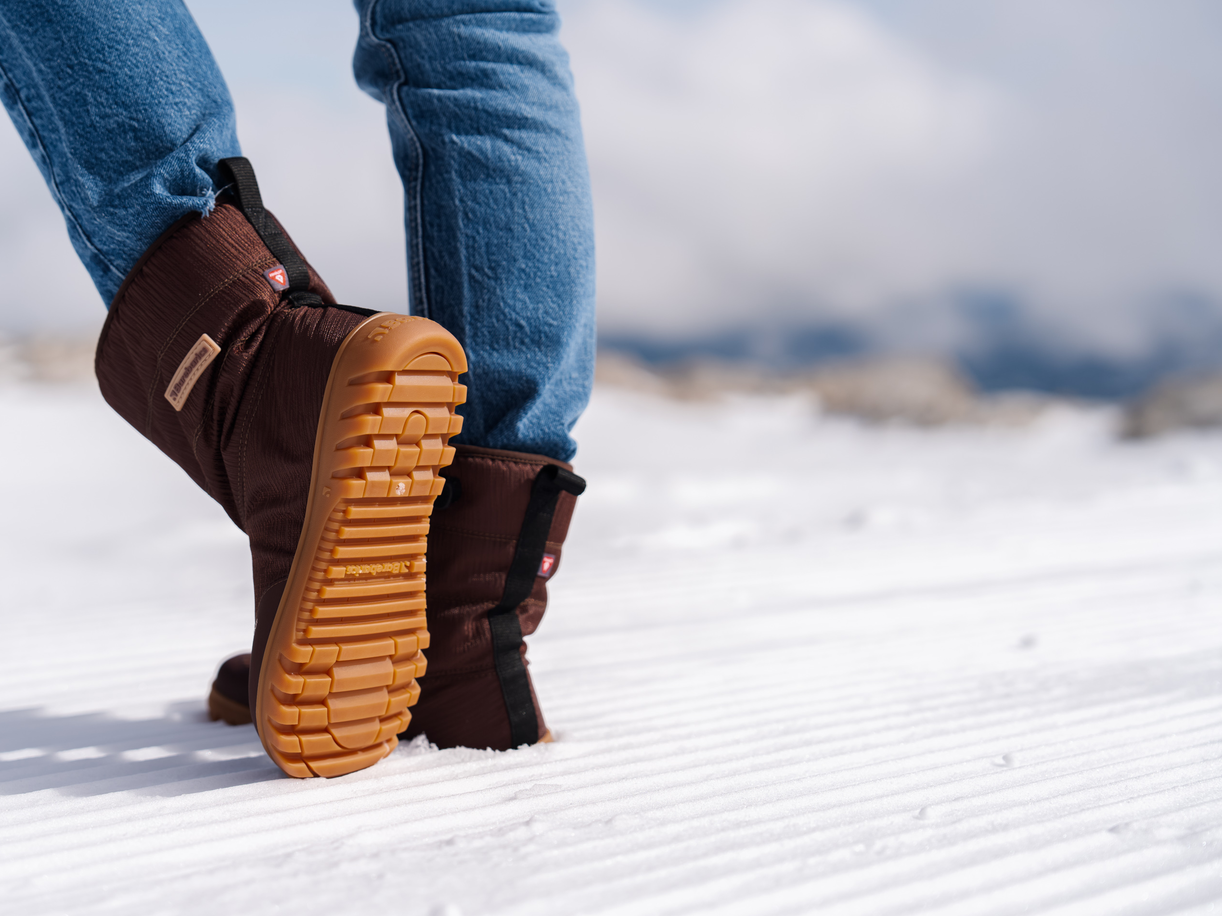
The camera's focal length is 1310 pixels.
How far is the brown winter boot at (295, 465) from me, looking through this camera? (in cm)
69.4 cm.

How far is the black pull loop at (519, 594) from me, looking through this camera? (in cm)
76.9 cm.

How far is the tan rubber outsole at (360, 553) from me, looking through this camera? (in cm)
67.4 cm.

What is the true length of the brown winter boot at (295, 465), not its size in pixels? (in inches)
12.8 in.

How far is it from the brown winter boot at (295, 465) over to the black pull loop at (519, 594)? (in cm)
16.0 cm.

